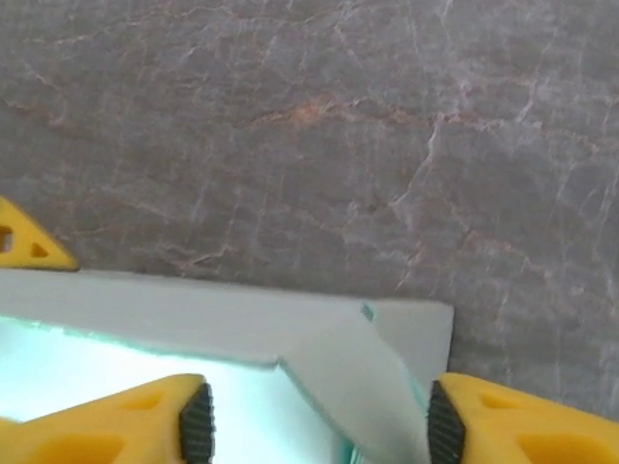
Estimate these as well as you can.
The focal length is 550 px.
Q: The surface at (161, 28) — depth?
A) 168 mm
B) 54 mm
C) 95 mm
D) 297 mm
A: D
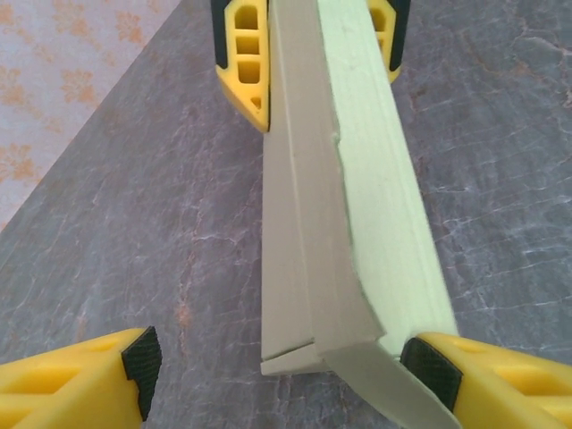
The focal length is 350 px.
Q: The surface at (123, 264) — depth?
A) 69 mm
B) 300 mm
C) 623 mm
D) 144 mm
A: B
